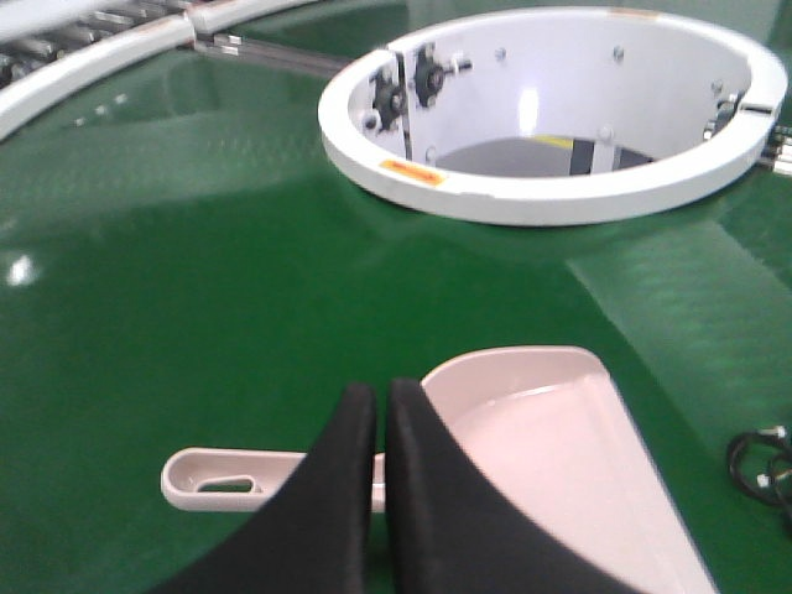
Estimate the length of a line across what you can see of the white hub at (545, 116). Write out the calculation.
Actual size ~ 52.9 cm
Edge pixels: (318, 116), (777, 116)
Apparent size = 777 - 318 = 459 px
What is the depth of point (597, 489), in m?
0.385
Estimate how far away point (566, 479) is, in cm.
39.2
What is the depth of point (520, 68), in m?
1.088
